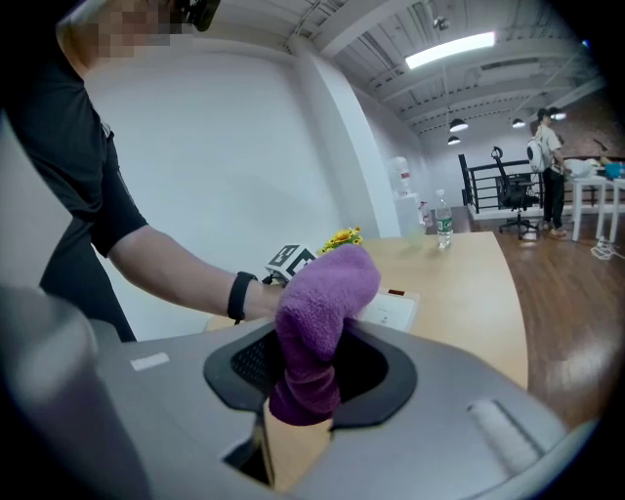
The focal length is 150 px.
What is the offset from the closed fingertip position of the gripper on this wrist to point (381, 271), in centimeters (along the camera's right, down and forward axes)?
(27.1, 4.6, 43.6)

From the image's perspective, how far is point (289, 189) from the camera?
0.970m

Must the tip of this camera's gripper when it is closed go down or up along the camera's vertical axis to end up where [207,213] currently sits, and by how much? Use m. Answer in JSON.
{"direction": "up", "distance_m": 0.224}

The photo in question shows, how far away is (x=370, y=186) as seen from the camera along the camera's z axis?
1159mm

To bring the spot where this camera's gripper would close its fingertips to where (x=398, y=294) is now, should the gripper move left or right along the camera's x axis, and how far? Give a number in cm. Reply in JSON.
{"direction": "right", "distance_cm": 20.2}

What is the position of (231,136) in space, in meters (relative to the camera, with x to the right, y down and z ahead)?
(-0.499, -0.675, 0.711)

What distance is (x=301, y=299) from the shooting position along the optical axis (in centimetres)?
8.2

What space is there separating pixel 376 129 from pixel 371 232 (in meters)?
2.212

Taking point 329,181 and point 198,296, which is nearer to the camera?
point 198,296

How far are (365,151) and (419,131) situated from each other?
16.434 feet

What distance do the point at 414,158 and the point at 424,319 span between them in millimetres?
4838

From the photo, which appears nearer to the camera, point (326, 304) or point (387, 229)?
point (326, 304)

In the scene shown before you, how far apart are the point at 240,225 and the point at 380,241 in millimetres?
806

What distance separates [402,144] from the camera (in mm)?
2873

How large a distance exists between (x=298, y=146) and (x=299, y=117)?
325mm

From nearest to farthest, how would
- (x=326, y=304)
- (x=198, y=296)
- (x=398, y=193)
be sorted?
(x=326, y=304)
(x=198, y=296)
(x=398, y=193)

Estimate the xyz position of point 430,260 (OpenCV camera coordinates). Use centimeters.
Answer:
(44.0, 5.2, 47.4)

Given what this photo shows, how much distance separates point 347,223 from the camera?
1.345 m

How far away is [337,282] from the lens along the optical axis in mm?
91

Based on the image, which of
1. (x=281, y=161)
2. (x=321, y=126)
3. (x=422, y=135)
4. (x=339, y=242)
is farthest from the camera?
(x=422, y=135)

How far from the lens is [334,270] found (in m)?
0.096

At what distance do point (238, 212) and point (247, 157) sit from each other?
355 millimetres

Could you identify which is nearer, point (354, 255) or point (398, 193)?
point (354, 255)

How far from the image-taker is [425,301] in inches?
12.81

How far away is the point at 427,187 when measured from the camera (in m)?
3.777

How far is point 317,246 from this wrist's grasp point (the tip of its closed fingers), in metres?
1.008

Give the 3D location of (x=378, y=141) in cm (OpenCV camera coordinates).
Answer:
(111.3, -181.6, 210.8)
